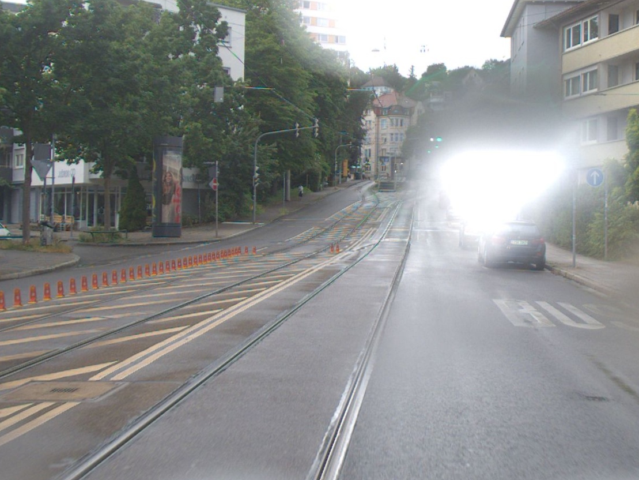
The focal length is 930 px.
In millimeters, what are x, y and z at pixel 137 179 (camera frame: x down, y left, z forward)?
(-3619, 11160, 58812)

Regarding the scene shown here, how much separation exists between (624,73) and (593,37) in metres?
2.66

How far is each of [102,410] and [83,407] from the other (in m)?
0.28

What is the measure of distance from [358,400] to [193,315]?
6621 mm

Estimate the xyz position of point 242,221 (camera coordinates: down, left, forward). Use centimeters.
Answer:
(-117, 499, 6134)

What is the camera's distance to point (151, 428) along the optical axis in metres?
6.82

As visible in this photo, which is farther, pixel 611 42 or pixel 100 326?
pixel 611 42

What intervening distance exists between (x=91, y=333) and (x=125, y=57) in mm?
28642

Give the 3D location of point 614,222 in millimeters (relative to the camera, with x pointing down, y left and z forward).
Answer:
(-564, -9965, 30755)

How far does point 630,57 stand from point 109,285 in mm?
38626

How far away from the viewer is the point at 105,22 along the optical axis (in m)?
37.5

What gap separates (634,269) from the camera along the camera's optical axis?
23.8 meters

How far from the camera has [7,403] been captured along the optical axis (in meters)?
7.74

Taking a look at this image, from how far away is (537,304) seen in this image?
15522 millimetres

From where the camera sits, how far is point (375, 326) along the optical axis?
1234 centimetres

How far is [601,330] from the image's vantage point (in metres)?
12.2

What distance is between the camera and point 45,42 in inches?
1437

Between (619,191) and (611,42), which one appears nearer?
(619,191)

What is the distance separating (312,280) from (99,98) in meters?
20.6

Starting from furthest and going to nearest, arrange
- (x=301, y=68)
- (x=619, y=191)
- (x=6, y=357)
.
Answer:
(x=301, y=68) > (x=619, y=191) > (x=6, y=357)

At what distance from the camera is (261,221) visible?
61.4m

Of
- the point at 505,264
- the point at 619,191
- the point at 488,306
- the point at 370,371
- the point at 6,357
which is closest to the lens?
the point at 370,371

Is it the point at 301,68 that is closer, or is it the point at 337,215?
the point at 337,215
